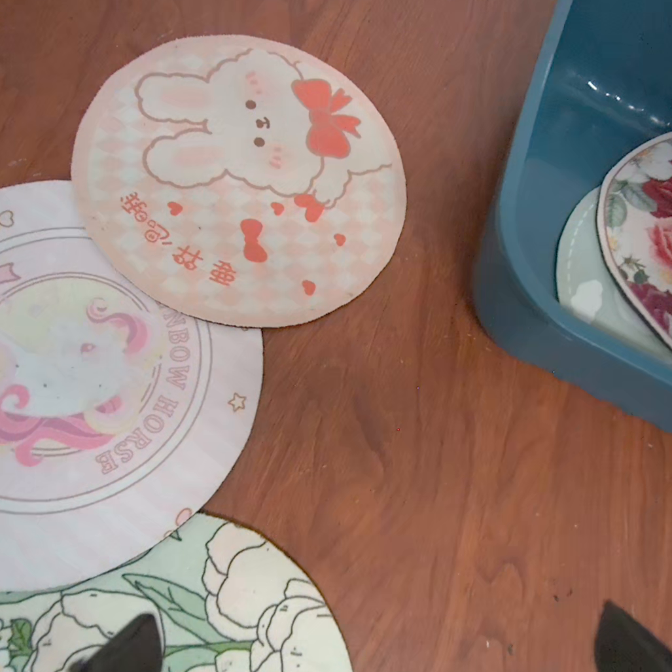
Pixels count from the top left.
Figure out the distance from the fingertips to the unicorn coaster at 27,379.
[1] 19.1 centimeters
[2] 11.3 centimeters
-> 1
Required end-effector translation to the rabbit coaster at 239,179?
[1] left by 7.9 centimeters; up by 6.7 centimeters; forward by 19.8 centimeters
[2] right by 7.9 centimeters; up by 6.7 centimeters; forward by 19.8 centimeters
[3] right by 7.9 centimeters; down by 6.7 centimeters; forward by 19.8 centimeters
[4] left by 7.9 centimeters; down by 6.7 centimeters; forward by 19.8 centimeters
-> 1
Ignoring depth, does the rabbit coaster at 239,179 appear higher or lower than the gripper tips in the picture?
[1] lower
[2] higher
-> 2
